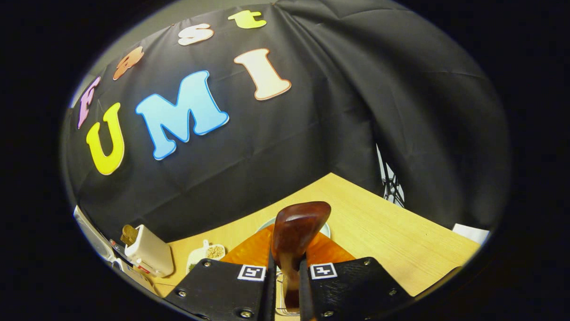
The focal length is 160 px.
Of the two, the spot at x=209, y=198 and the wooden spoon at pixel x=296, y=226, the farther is the spot at x=209, y=198.
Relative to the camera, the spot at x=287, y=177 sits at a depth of 60 cm.
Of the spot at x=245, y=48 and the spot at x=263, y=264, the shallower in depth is the spot at x=263, y=264.
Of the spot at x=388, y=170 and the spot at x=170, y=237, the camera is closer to the spot at x=170, y=237.
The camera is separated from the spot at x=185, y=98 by 45 cm.
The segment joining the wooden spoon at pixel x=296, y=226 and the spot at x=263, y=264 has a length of 4 cm.
